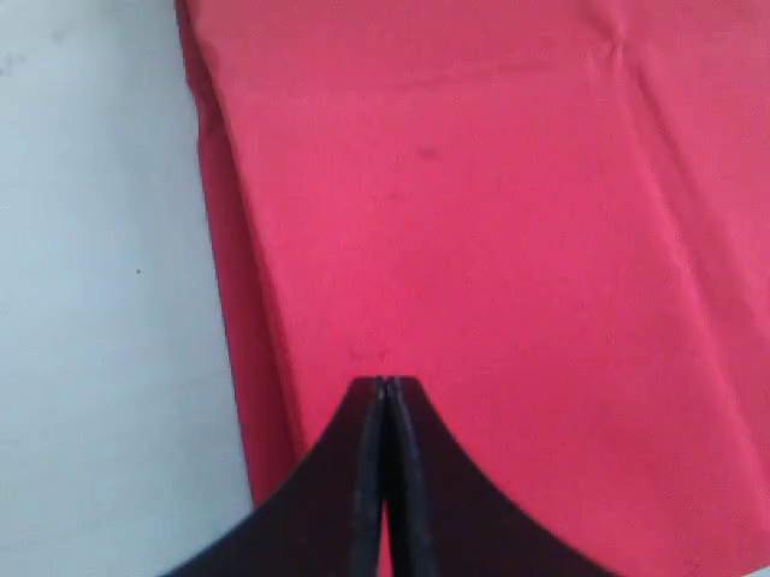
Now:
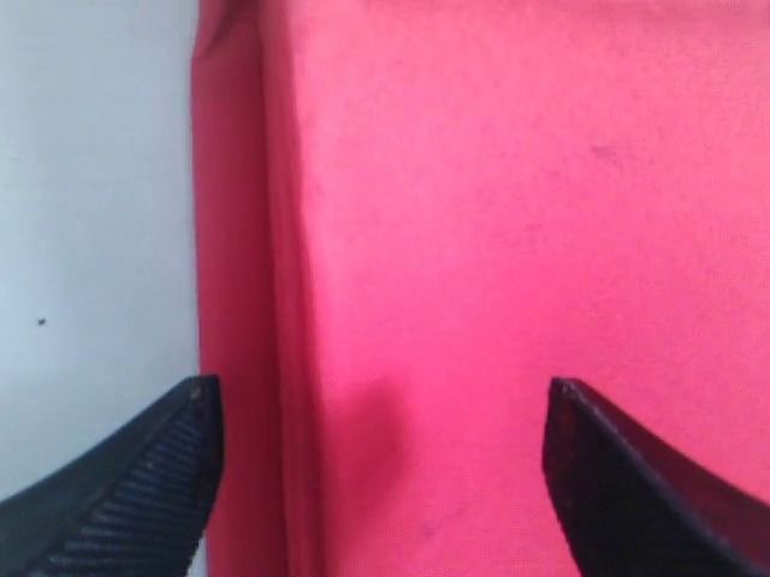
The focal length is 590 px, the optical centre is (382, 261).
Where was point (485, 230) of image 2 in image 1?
[373, 200]
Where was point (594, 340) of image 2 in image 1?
[462, 256]
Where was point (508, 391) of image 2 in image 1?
[409, 288]
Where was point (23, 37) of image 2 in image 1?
[130, 144]
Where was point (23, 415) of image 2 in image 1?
[138, 318]
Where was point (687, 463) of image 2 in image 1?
on the gripper
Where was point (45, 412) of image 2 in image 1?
[148, 316]
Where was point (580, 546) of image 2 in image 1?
on the gripper
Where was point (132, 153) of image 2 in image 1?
[181, 186]
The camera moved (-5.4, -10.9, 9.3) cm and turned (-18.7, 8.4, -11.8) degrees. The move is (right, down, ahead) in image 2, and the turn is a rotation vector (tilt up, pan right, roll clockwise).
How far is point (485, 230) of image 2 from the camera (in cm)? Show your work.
Same point in image 1: (373, 200)
Lens distortion: small
With the camera's turn undone = (373, 200) rotated by (18.7, -8.4, 11.8) degrees = (316, -20)
Parallax in y = -20 - 230 = -250 px
Pixels from centre = -20 - 261 = -281 px
Depth = (focal length · move down - pixels from centre · move ahead) / parallax = (590 · (-10.9) - (-281) · 9.3) / (-250) = (-6431 - (-2613.3)) / (-250) = -3817.7 / (-250) = 15.3 cm
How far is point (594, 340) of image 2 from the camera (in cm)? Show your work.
Same point in image 1: (462, 256)
Lens distortion: small
With the camera's turn undone = (462, 256) rotated by (18.7, -8.4, 11.8) degrees = (397, 66)
Parallax in y = 66 - 340 = -274 px
Pixels from centre = 66 - 261 = -195 px
Depth = (focal length · move down - pixels from centre · move ahead) / parallax = (590 · (-10.9) - (-195) · 9.3) / (-274) = (-6431 - (-1813.5)) / (-274) = -4617.5 / (-274) = 16.9 cm
